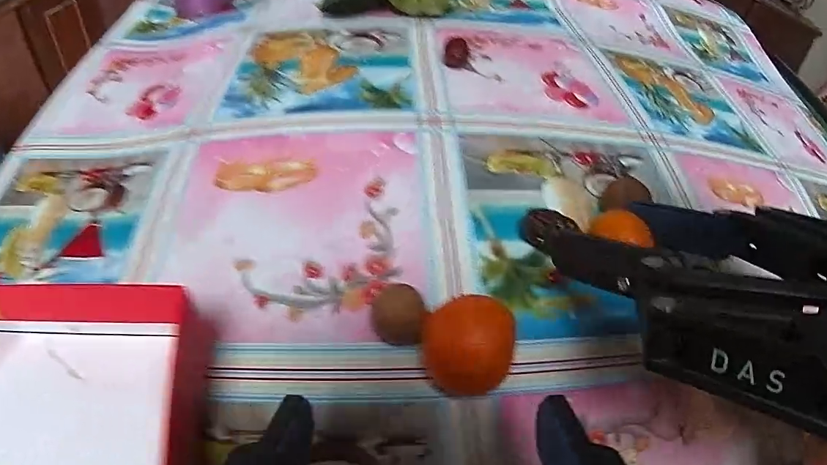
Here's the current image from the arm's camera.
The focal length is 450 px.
3D distance between the red-rimmed white box near (79, 395) and the orange near (469, 335): 5.8 inches
width of the orange near (469, 335): 1.2 inches
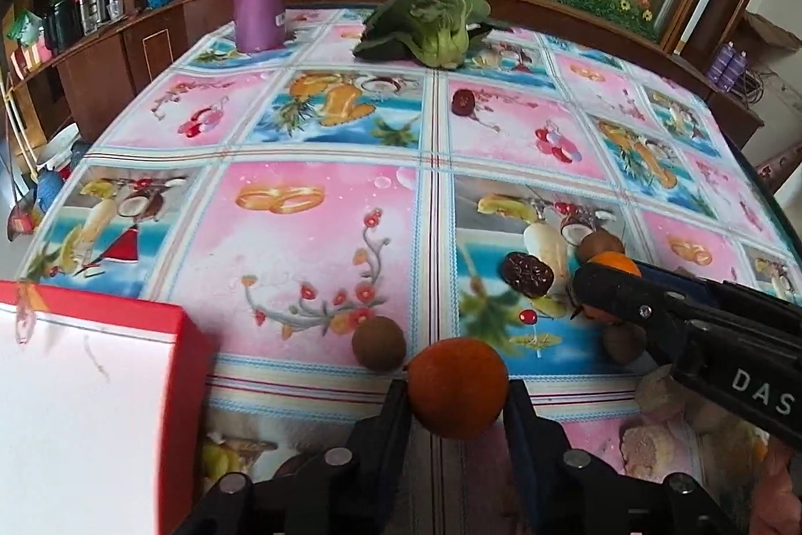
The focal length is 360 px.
3D distance between the orange near (457, 381) and the purple bottle near (718, 72): 64.0 inches
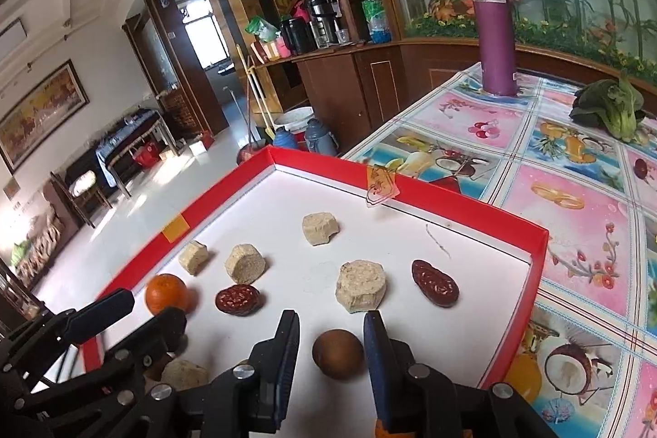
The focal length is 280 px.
3D distance between the brown round fruit near (338, 351) and the pale chunk near (360, 283): 1.7 inches
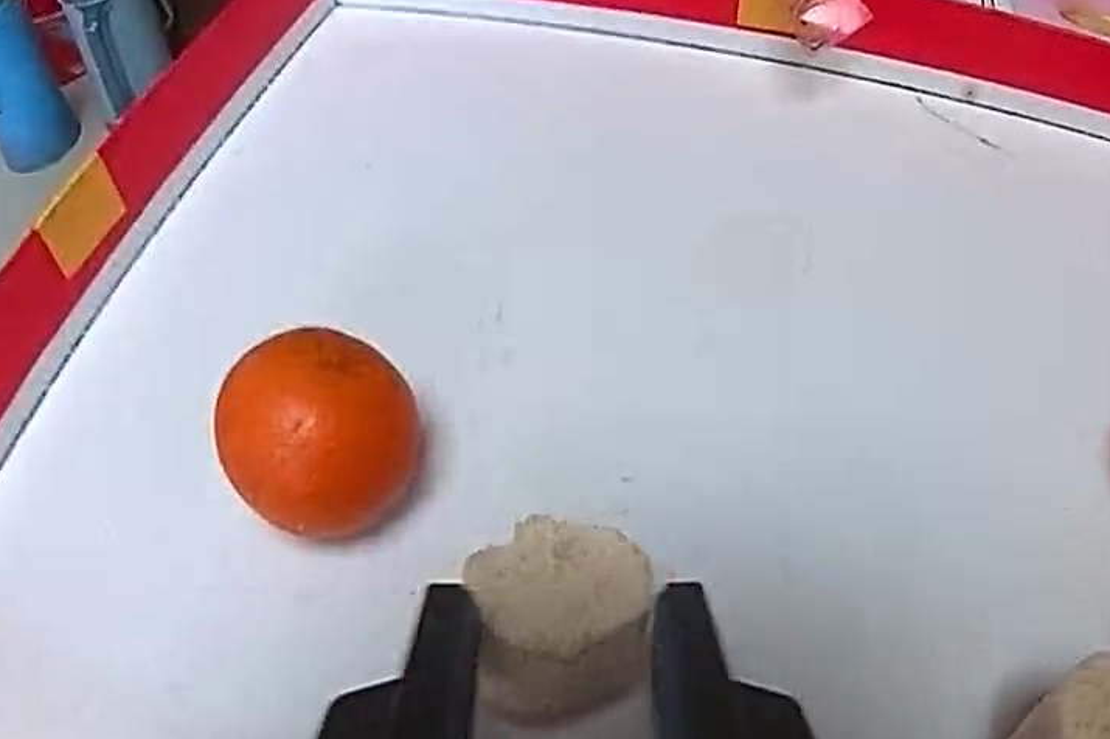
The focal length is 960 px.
3D distance between the orange near (312, 413) and the red-rimmed white tray near (846, 323): 4.2 inches
